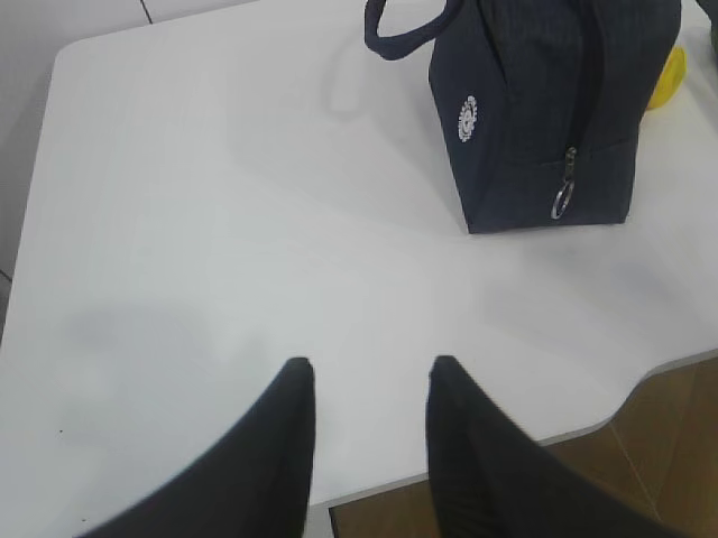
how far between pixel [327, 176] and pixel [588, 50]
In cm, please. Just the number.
24.1
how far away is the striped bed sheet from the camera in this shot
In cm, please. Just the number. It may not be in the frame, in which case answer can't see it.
can't see it
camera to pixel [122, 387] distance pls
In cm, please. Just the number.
39.8
